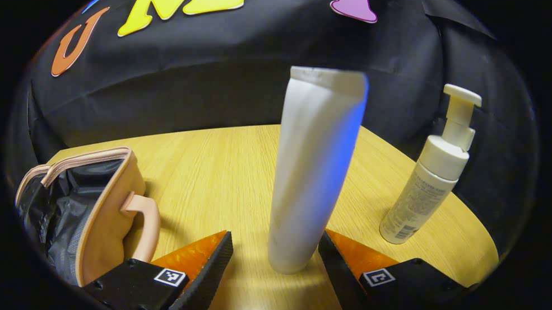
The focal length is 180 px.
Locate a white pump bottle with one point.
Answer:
(431, 170)
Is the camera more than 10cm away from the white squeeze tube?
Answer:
nope
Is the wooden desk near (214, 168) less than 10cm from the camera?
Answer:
nope
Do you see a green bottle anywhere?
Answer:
nope
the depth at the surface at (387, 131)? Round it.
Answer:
about 50cm
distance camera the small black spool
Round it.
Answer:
not visible
